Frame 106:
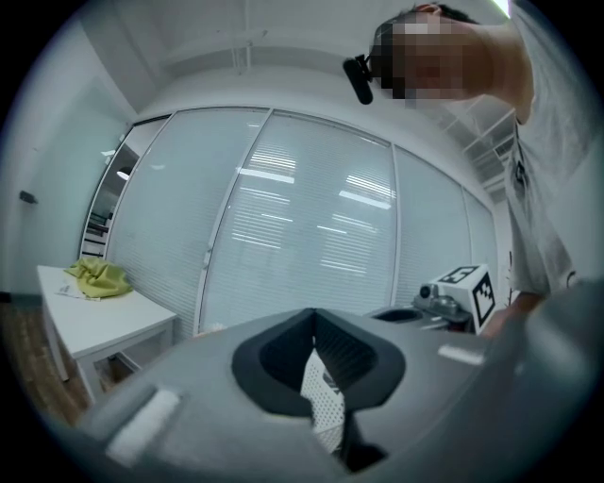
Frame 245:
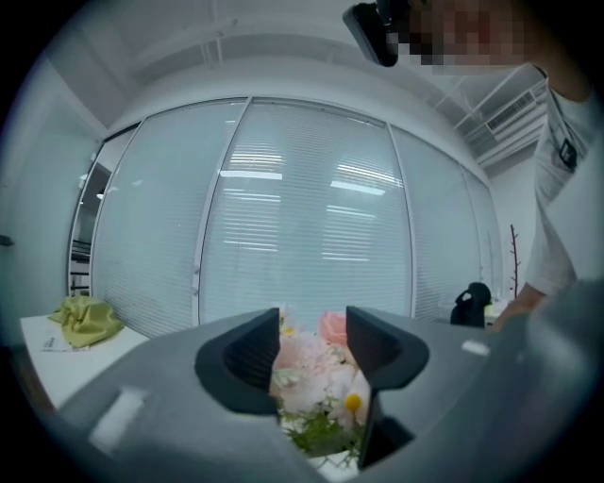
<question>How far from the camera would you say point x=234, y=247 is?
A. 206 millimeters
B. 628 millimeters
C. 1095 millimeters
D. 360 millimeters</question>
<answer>B</answer>
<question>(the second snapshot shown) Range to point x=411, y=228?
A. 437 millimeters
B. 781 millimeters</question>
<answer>B</answer>
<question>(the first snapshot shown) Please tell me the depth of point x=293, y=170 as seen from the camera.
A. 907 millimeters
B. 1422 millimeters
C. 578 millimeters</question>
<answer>A</answer>
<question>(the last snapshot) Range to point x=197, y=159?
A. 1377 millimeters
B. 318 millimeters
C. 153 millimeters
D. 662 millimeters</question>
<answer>D</answer>
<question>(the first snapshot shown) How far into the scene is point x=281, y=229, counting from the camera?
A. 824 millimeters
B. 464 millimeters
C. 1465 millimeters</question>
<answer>A</answer>
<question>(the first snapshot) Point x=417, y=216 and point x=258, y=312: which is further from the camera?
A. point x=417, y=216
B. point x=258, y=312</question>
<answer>A</answer>
